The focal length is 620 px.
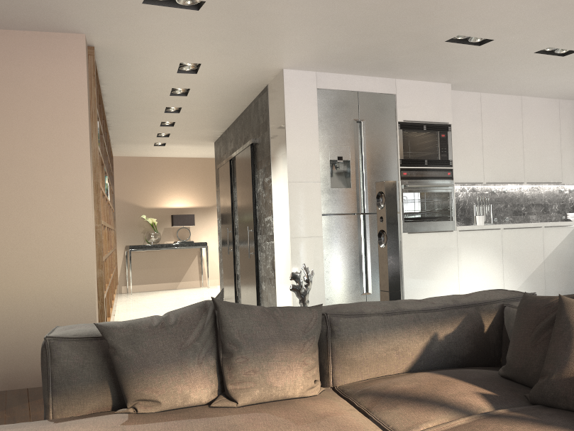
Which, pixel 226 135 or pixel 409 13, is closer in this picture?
pixel 409 13

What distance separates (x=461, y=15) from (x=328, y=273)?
8.49 feet

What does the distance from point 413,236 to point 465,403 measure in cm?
428

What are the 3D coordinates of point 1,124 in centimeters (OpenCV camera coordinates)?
(-197, -63, 450)

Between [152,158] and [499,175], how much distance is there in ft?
22.9

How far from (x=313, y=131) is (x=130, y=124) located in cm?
349

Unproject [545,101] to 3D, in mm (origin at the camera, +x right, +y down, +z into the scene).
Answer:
(3105, -1376, 7329)

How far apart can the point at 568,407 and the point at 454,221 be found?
4708 mm

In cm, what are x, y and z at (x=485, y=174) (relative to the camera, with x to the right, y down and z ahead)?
(225, -47, 693)

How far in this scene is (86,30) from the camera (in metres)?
4.58

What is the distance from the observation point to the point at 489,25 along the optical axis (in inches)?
181

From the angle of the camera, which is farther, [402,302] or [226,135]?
[226,135]

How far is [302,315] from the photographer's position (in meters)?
2.42

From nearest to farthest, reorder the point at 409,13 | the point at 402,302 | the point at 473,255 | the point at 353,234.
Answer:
the point at 402,302
the point at 409,13
the point at 353,234
the point at 473,255

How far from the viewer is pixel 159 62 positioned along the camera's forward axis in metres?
5.46

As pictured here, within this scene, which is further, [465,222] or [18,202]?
[465,222]

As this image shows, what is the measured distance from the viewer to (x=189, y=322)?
7.54ft

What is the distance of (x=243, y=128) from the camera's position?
7710 mm

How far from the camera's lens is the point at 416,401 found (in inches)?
83.0

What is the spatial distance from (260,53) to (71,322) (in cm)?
256

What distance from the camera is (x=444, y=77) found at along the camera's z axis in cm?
620

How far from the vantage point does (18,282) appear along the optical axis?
4492 millimetres

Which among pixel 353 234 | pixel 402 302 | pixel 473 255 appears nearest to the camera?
pixel 402 302
